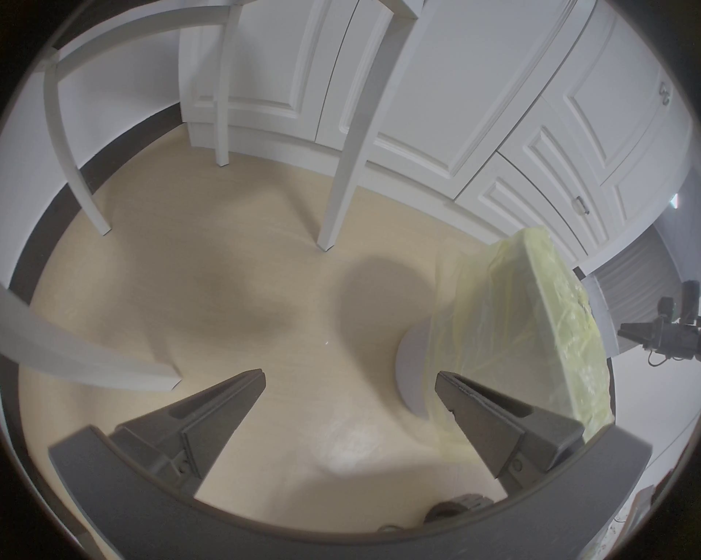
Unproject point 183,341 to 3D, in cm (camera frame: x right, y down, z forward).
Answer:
(-23.5, 8.5, 20.6)

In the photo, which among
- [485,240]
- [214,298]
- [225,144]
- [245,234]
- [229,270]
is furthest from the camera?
[485,240]

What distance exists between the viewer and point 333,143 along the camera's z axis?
39.0 cm

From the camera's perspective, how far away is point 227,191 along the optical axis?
349mm

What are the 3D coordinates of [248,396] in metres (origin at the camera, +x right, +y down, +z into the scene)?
(-0.050, 0.057, 0.077)

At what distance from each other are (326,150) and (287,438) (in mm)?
570

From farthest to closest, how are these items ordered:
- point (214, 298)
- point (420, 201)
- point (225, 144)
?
point (420, 201) > point (225, 144) > point (214, 298)

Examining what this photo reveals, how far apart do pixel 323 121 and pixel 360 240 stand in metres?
0.285

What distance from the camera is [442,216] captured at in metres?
0.537

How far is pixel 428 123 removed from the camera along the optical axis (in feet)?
1.046

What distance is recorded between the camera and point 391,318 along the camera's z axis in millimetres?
327

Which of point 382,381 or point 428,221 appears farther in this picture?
point 428,221

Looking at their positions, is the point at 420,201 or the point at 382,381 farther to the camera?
the point at 420,201

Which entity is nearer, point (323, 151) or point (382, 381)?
point (382, 381)

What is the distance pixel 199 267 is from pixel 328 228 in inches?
8.90

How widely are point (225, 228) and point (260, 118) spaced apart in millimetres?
289

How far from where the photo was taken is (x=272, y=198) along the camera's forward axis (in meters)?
0.377

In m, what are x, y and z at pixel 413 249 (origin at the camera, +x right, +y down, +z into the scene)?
(0.153, -0.074, 0.437)

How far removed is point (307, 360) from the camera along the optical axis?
25.4 centimetres

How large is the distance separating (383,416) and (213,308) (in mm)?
299

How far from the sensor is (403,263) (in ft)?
1.317

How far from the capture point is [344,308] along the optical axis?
309 millimetres

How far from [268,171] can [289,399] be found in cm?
49.2
